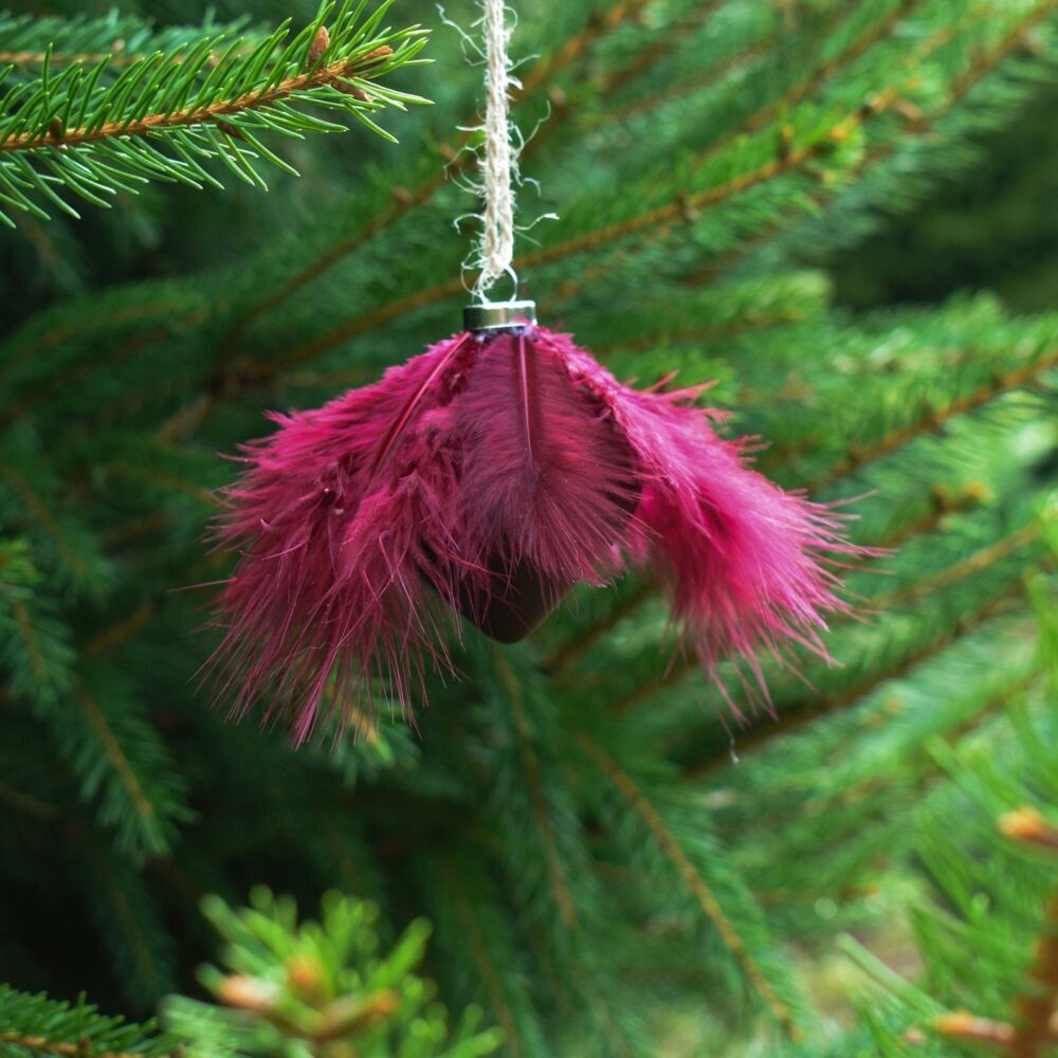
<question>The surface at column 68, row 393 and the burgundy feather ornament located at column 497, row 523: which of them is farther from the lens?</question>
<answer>The surface at column 68, row 393.</answer>
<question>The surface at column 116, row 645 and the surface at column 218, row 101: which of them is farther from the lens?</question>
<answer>The surface at column 116, row 645.</answer>
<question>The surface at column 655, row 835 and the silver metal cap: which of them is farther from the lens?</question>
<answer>The surface at column 655, row 835.</answer>
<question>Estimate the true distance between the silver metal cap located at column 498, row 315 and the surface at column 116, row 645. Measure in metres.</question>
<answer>Around 0.179 m.</answer>
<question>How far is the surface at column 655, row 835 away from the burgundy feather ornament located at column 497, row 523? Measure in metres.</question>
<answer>Around 0.157 m.</answer>
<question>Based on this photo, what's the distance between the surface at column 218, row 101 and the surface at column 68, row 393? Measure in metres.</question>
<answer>Around 0.168 m.</answer>
